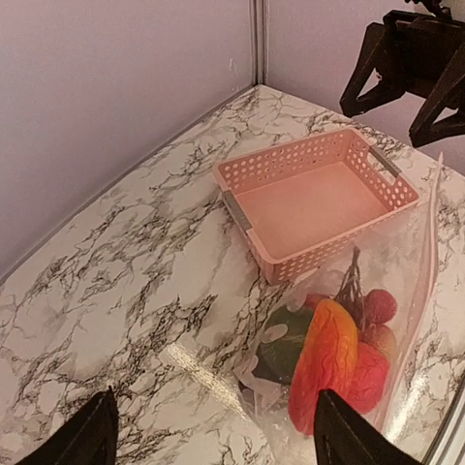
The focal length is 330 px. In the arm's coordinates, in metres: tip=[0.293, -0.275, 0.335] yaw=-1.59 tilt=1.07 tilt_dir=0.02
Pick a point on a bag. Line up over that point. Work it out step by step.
Bag: pixel (342, 331)
Going straight down, the gripper lands at: (236, 439)
Gap right in the picture ≈ 0.089 m
Gap up in the picture ≈ 0.069 m
Picture right, in the arm's axes = (cos(yaw), sin(yaw)) = (cos(-1.59), sin(-1.59)) = (-0.019, -1.000)
Picture up, in the arm's axes = (-sin(yaw), cos(yaw)) = (1.000, -0.019)
Move = gap right * picture right + gap up * picture up = 0.089 * (-0.019, -1.000) + 0.069 * (1.000, -0.019) = (0.067, -0.090) m
Target = tip + move = (0.293, -0.275) + (0.067, -0.090) = (0.360, -0.365) m
Length of the move = sqrt(0.067^2 + (-0.090)^2) = 0.112 m
Lined up before moving (within 0.02 m)? 0.112 >= 0.02, so no
